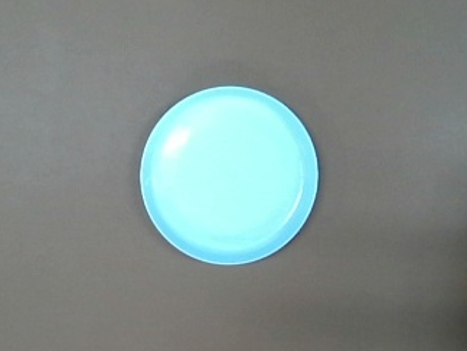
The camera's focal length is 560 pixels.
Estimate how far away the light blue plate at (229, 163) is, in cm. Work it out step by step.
Real size ~ 18.6 cm
Edge pixels: (140, 175), (317, 175)
Apparent size = 317 - 140 = 177 px
Depth = focal length * real size / apparent size = 560 * 18.6 / 177 = 58.8 cm
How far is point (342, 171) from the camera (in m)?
0.595
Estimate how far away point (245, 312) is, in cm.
61.8
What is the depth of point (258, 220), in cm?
59.9
